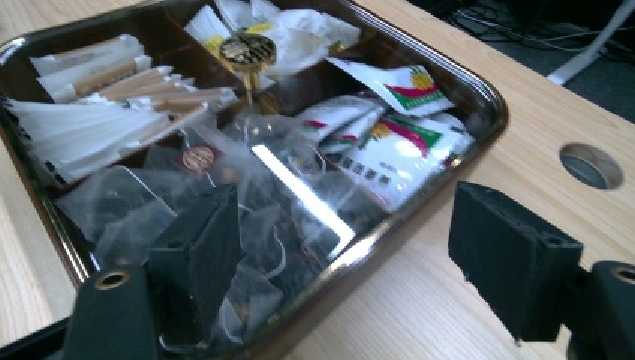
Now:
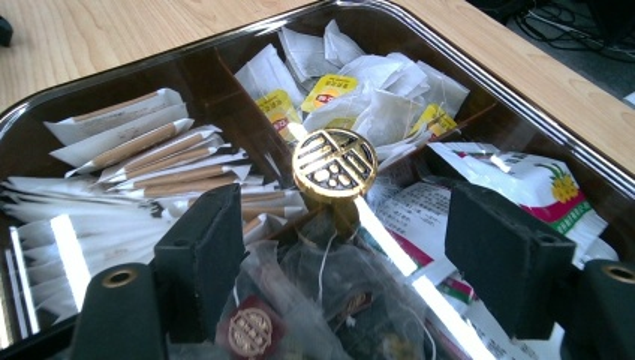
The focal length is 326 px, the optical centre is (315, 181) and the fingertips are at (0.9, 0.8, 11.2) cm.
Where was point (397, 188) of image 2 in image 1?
[309, 95]
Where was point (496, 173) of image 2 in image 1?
[371, 69]
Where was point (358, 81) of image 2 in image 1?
[274, 23]
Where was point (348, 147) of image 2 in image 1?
[257, 43]
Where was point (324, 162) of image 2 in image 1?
[241, 51]
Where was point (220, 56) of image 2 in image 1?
[168, 13]
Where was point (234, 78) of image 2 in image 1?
[182, 29]
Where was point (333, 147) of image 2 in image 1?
[247, 43]
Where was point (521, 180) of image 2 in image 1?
[388, 73]
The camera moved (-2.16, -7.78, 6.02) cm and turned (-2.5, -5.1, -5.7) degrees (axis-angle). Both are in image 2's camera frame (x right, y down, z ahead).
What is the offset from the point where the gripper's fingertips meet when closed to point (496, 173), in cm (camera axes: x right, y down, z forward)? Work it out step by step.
Same point in image 1: (371, 69)
Lens distortion: small
Corrected for the turn = (371, 69) rotated by (2.5, 5.1, 5.7) degrees = (415, 58)
Shift in y = 58 - 173 = -115 px
Pixels from centre = 58 - 181 = -123 px
Depth = (focal length × move down - pixels from centre × move ahead) / shift = (326 × (-7.78) - (-123) × 6.02) / (-115) = (-2536.28 - (-740.46)) / (-115) = -1795.82 / (-115) = 15.6 cm
Right of the camera = (x - centre x) × depth / focal length = (496 - 315) × 15.6 / 326 = 8.7 cm
Down from the camera = (y - centre y) × depth / focal length = (173 - 181) × 15.6 / 326 = -0.4 cm
From the fingertips = (right, down, depth) - fingertips = (8.7, -0.4, 15.6) - (0.9, 0.8, 11.2) = (7.8, -1.2, 4.4) cm
Would the fingertips close on that exact spot? no
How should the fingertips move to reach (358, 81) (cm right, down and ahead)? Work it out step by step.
Same point in image 1: (274, 23)
Lens distortion: small
Corrected for the turn = (274, 23) rotated by (2.5, 5.1, 5.7) degrees = (319, 4)
Shift in y = 4 - 81 = -77 px
Pixels from centre = 4 - 181 = -177 px
Depth = (focal length × move down - pixels from centre × move ahead) / shift = (326 × (-7.78) - (-177) × 6.02) / (-77) = (-2536.28 - (-1065.54)) / (-77) = -1470.74 / (-77) = 19.1 cm
Right of the camera = (x - centre x) × depth / focal length = (358 - 315) × 19.1 / 326 = 2.5 cm
Down from the camera = (y - centre y) × depth / focal length = (81 - 181) × 19.1 / 326 = -5.9 cm
From the fingertips = (right, down, depth) - fingertips = (2.5, -5.9, 19.1) - (0.9, 0.8, 11.2) = (1.6, -6.7, 7.9) cm
Would the fingertips close on that exact spot? no
